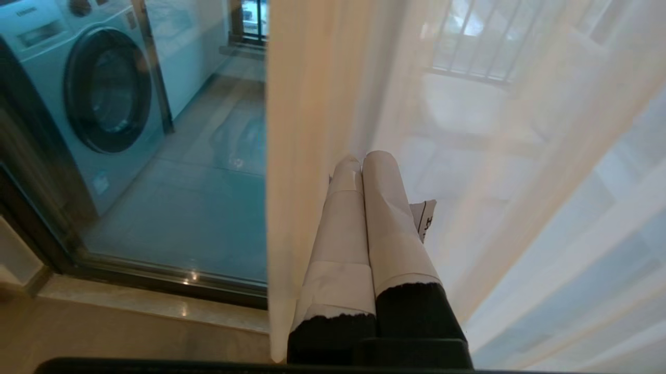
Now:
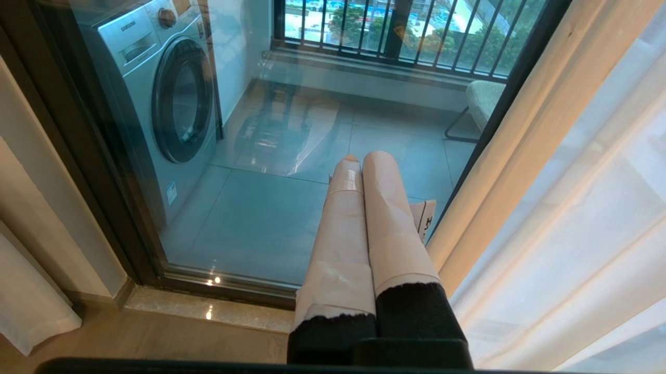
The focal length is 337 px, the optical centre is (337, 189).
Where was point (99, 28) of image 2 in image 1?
out of view
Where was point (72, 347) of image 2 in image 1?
out of view
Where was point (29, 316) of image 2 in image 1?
out of view
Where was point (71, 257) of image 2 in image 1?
out of view
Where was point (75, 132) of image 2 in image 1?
out of view
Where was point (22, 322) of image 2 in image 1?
out of view
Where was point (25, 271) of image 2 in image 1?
out of view
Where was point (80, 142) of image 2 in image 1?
out of view
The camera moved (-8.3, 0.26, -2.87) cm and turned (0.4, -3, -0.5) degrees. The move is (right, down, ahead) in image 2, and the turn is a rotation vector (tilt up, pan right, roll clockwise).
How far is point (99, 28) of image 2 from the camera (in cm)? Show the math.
In image 1: out of view, so can't triangulate
Estimated depth ≈ 61.5 cm
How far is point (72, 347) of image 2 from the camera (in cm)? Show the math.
In image 1: out of view, so can't triangulate
Estimated depth ≈ 102.3 cm
